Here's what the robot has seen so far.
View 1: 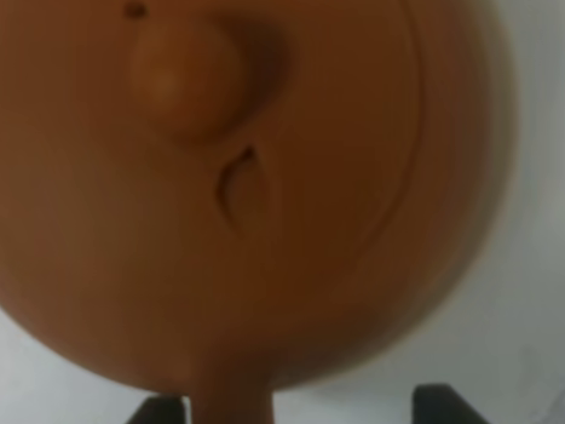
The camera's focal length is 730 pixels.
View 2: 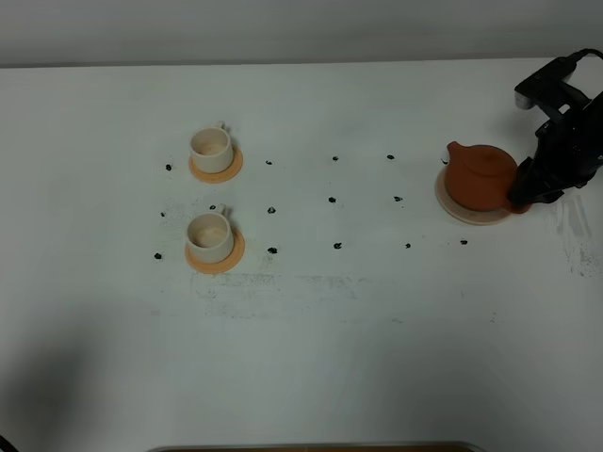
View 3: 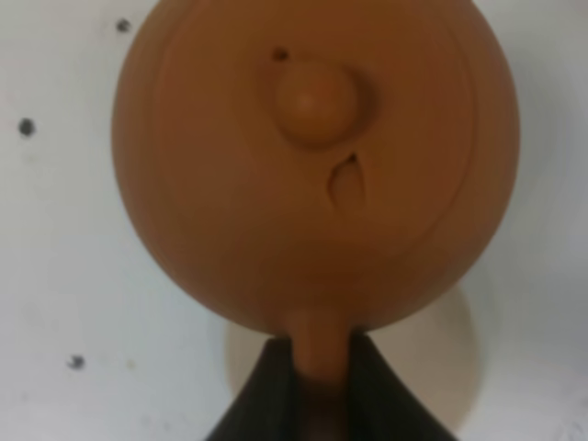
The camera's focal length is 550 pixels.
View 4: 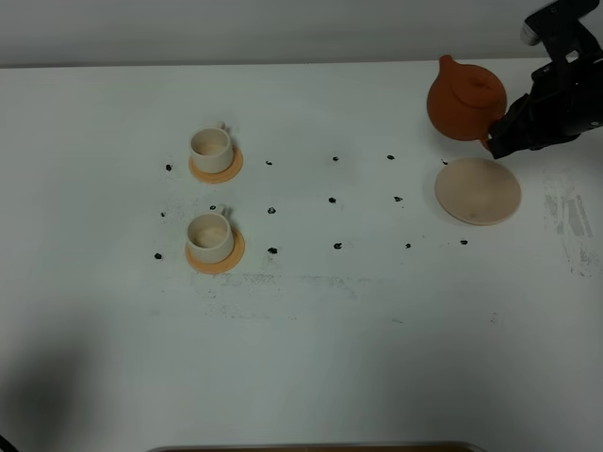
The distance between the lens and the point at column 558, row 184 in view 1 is 160 millimetres.
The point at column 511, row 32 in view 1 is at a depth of 158 millimetres.
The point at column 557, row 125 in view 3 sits 278 millimetres from the camera.
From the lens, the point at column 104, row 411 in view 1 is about 165 millimetres away.
